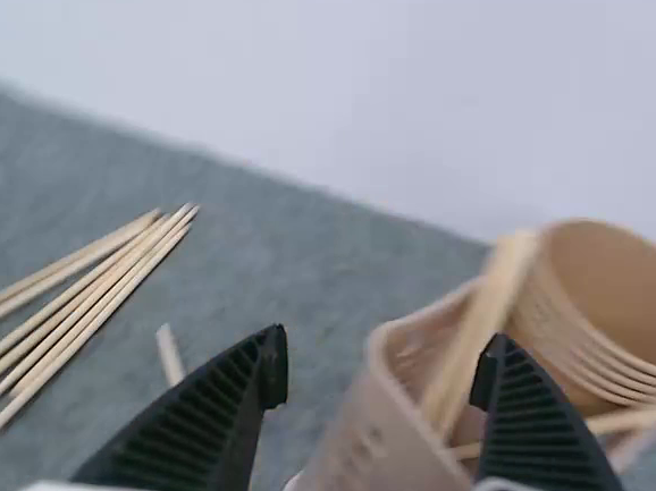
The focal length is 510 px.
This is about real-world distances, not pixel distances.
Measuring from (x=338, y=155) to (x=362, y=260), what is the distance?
10.5 centimetres

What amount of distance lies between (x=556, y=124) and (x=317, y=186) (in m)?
0.201

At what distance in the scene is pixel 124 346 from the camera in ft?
1.014

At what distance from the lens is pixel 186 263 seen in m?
0.363

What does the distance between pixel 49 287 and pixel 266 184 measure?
0.623 ft

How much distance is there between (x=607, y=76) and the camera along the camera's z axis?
1.183 feet

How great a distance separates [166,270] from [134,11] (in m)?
0.213

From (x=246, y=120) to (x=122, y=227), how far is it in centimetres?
14.7

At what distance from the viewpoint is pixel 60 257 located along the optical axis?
1.112ft

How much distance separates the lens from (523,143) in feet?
1.348

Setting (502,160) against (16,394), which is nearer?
(16,394)

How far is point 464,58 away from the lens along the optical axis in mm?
375

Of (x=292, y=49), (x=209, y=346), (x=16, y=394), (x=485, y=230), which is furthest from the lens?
(x=485, y=230)

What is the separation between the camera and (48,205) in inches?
14.41

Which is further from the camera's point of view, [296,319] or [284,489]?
[296,319]

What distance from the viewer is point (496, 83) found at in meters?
0.382

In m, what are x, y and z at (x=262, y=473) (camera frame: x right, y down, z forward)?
(-0.036, 0.125, 0.282)

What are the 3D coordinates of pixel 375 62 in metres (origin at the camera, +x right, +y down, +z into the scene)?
(0.036, -0.141, 0.393)

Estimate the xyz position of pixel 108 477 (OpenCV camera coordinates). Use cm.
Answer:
(-3.3, 3.5, 7.8)

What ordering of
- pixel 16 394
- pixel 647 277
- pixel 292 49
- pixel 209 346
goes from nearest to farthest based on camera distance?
pixel 647 277
pixel 16 394
pixel 209 346
pixel 292 49

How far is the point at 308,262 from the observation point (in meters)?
0.395

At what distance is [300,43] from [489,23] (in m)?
0.140

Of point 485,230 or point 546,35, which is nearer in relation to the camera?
point 546,35
